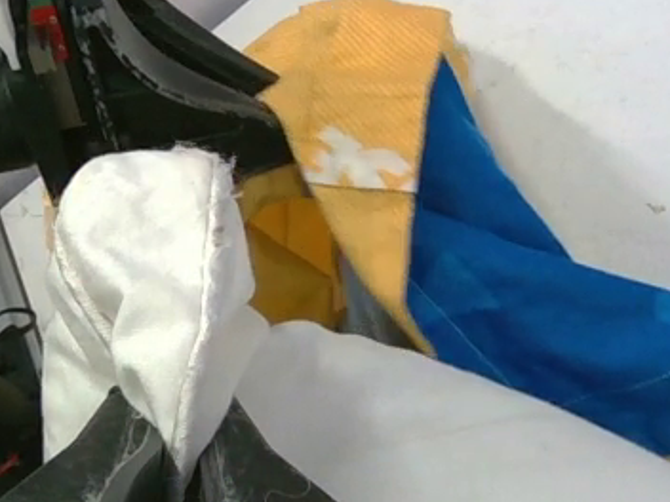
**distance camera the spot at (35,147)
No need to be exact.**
25 centimeters

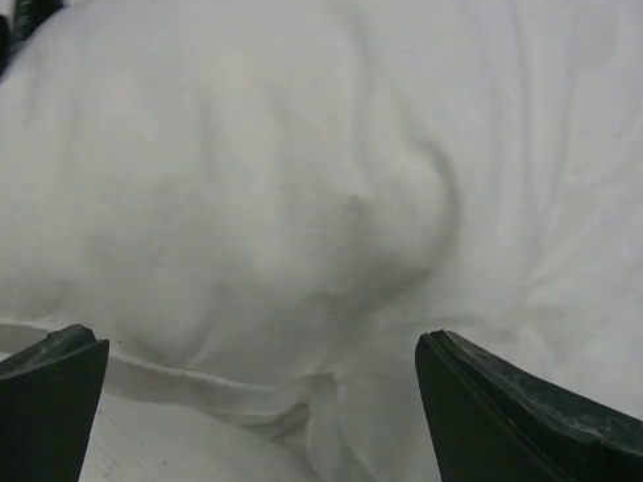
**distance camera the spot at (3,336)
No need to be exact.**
18 centimeters

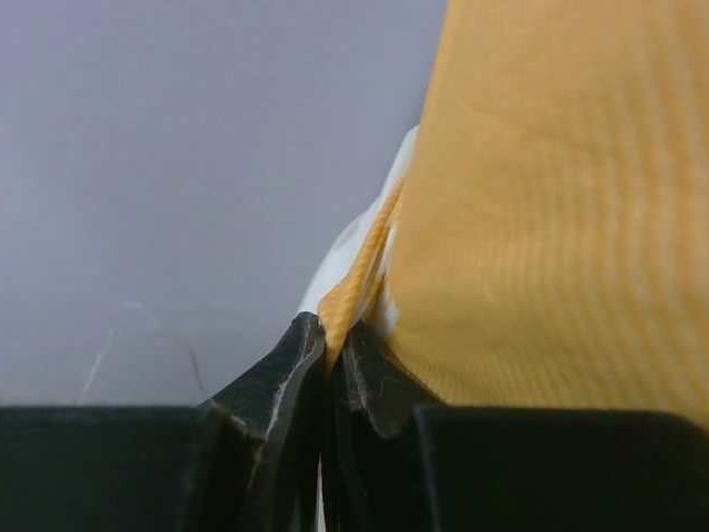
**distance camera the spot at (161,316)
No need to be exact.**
62 centimeters

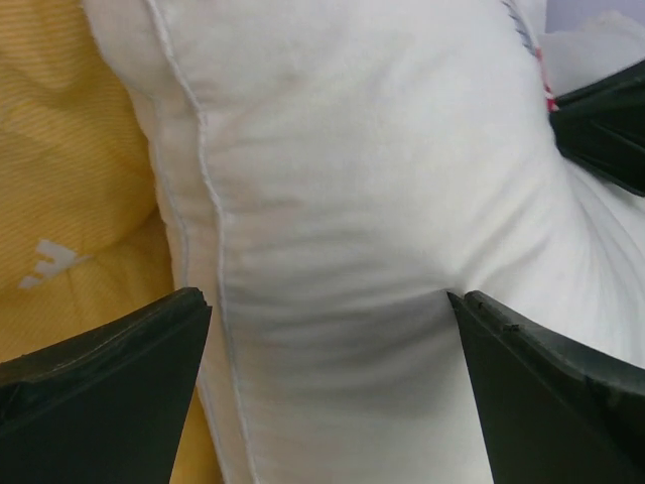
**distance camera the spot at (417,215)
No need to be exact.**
14 centimeters

